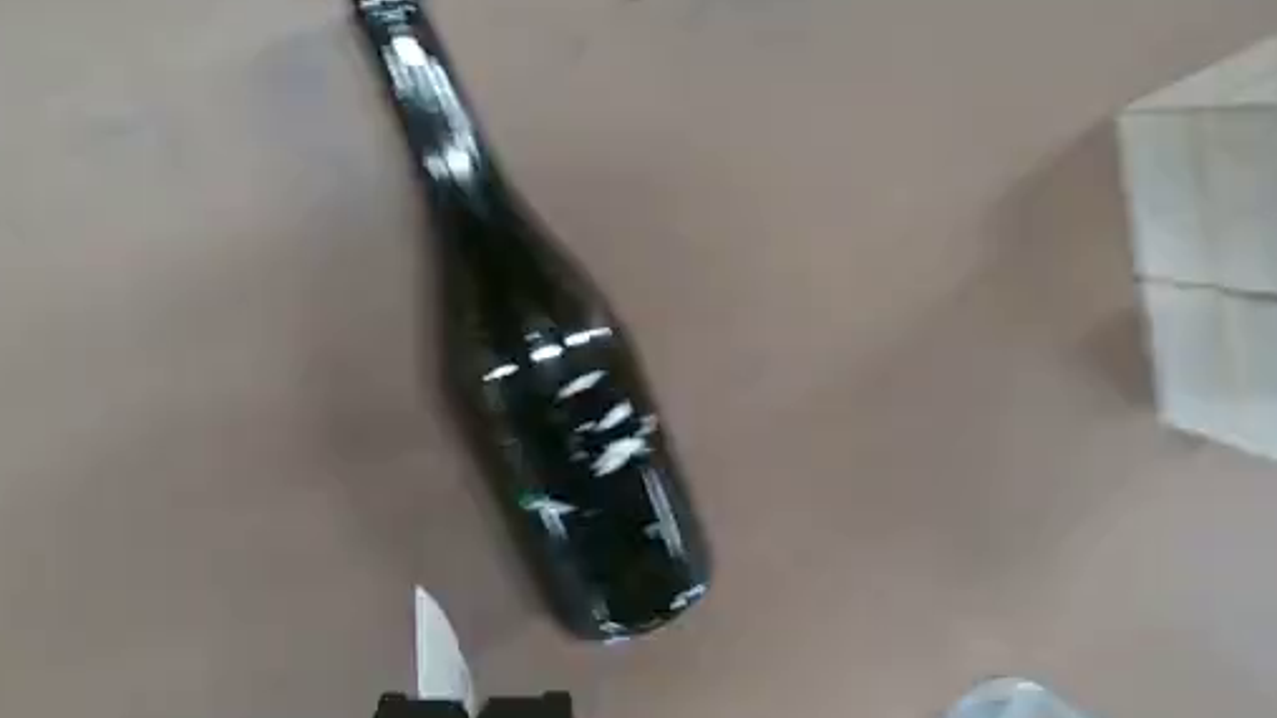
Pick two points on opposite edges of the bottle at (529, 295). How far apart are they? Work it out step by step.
True span ≈ 6.6 cm
Opposite edges: (441, 337), (583, 271)
Apparent span = √((583 - 441)² + (337 - 271)²) = 157 px
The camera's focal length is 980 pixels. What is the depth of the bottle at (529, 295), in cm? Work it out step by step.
Distance = focal length × true span / apparent span = 980 × 6.6 / 157 = 41.2 cm
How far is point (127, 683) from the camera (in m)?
0.47
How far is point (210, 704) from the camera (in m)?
0.48
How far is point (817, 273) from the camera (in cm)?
50.5
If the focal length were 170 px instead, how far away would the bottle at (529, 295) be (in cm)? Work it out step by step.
Distance = focal length × true span / apparent span = 170 × 6.6 / 157 = 7.1 cm
